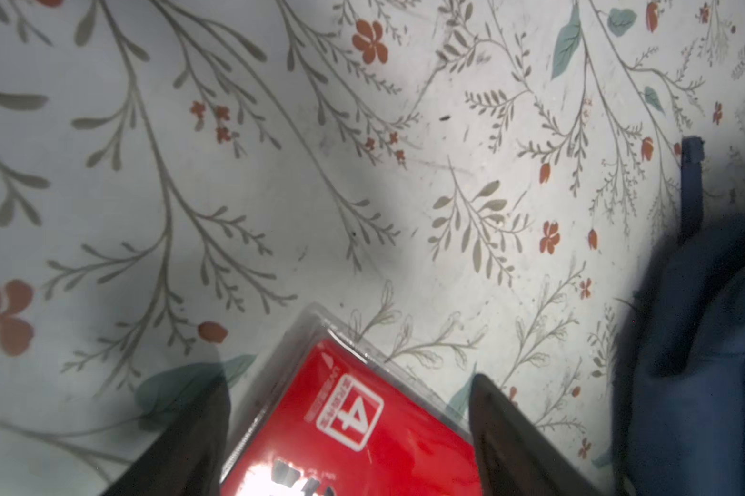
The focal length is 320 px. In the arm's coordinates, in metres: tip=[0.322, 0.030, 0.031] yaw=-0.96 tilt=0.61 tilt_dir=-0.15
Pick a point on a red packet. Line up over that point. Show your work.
Red packet: at (350, 434)
Spot straight below the gripper: (328, 376)
Offset right in the image ≈ 0.008 m
Offset up in the image ≈ -0.020 m
Image right, in the arm's axes = (cos(yaw), sin(yaw)) = (cos(-0.96), sin(-0.96)) = (0.574, -0.819)
Image up, in the arm's axes = (-sin(yaw), cos(yaw)) = (0.819, 0.574)
Move = offset right × image right + offset up × image up = 0.008 × (0.574, -0.819) + (-0.020) × (0.819, 0.574) = (-0.012, -0.018) m
Target = tip + move = (0.322, 0.030) + (-0.012, -0.018) = (0.310, 0.012) m
Length of the move = √((-0.012)² + (-0.018)²) = 0.022 m
Already lined up (within 0.02 m)? 0.022 ≥ 0.02, so no
